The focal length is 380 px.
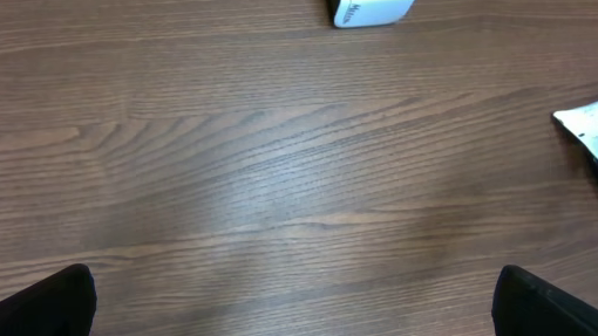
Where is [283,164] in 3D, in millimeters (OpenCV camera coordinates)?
(-17, -4, 406)

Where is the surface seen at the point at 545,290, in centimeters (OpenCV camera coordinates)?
(4.8, 2.4, 7.6)

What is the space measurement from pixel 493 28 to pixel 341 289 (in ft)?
1.243

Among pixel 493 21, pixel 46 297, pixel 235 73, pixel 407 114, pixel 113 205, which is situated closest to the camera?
pixel 46 297

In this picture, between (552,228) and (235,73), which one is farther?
(552,228)

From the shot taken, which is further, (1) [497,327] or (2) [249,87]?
(2) [249,87]

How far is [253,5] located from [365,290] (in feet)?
1.107

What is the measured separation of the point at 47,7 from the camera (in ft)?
1.243

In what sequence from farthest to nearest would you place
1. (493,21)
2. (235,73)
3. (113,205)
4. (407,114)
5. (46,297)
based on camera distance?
(493,21), (407,114), (235,73), (113,205), (46,297)

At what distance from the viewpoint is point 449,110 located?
456 millimetres

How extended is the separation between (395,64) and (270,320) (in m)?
0.316

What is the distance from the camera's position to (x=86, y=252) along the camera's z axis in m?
0.355

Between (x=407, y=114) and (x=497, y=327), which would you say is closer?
(x=497, y=327)

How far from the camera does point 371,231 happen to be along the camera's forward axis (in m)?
0.415

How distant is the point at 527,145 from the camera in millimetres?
471

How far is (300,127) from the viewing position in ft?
1.364

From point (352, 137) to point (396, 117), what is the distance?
0.199 feet

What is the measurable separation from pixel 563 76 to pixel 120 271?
22.72 inches

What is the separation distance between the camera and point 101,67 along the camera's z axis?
382 millimetres

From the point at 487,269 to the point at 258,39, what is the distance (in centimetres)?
36.5

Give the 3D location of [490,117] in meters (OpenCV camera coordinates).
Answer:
(0.234, -0.062, 0.467)

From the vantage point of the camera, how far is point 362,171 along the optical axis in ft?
1.387

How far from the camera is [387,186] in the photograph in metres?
0.426
